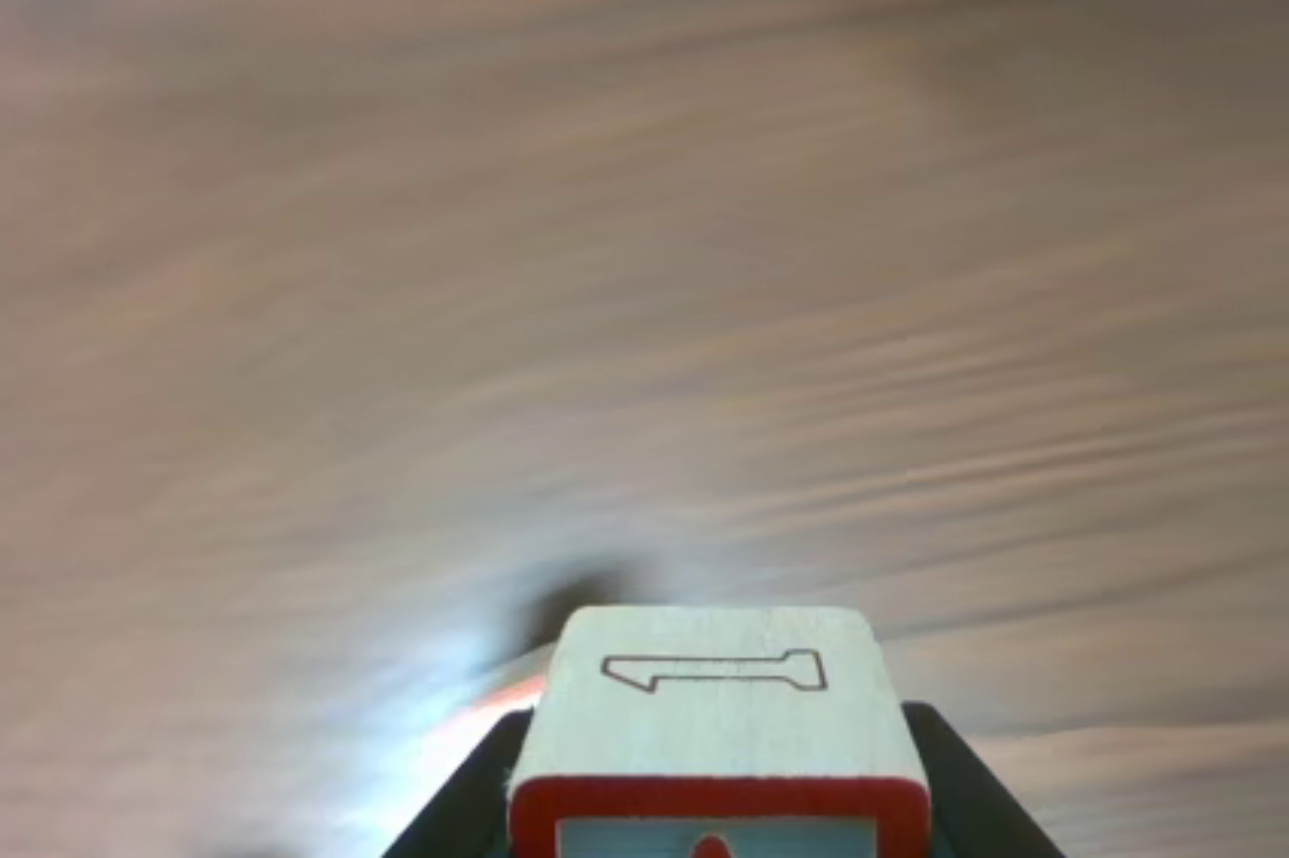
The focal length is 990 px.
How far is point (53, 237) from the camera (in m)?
0.254
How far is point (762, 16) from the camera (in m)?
0.230
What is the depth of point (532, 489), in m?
0.249
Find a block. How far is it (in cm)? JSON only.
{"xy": [717, 780], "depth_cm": 7.1}
